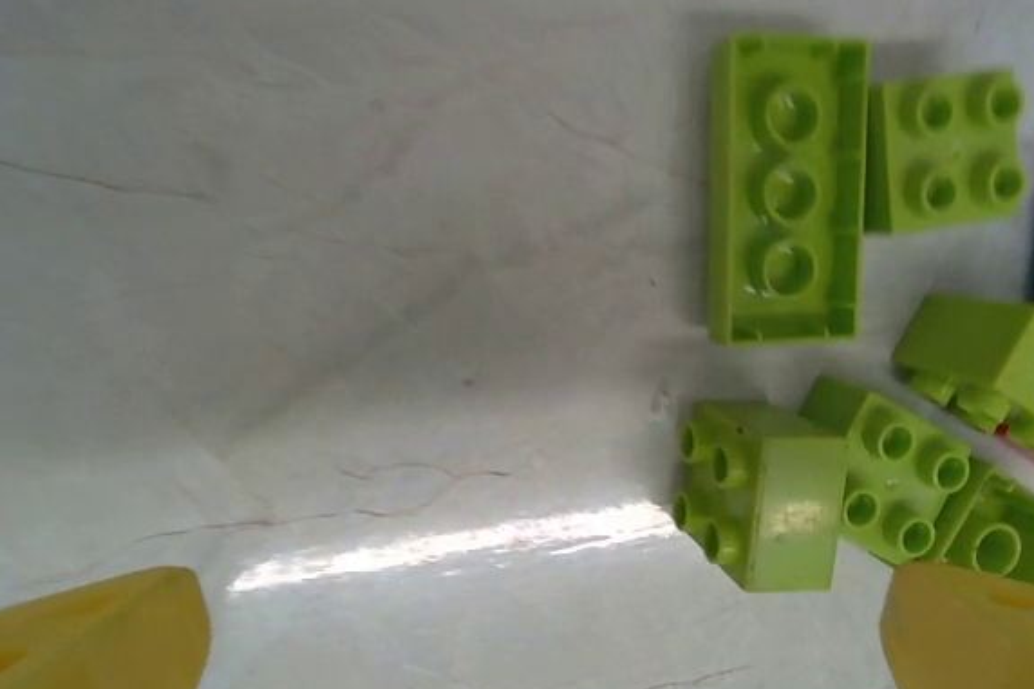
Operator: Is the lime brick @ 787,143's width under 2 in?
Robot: yes
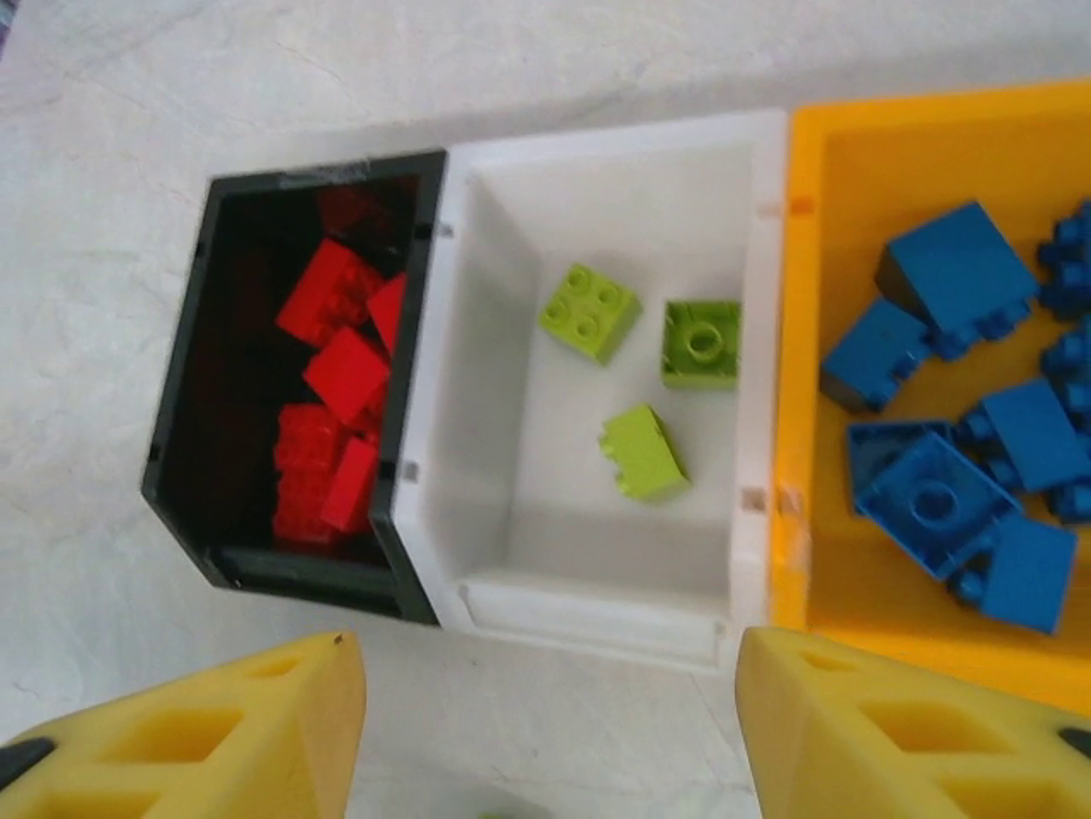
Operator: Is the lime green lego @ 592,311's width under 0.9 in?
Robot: no
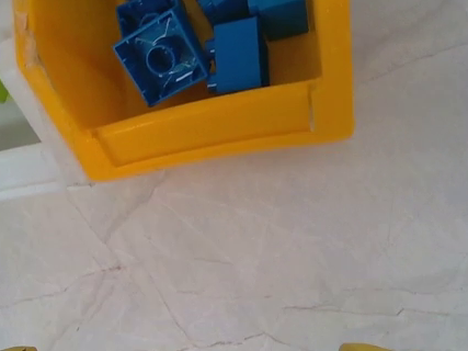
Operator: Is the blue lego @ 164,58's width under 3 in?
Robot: yes
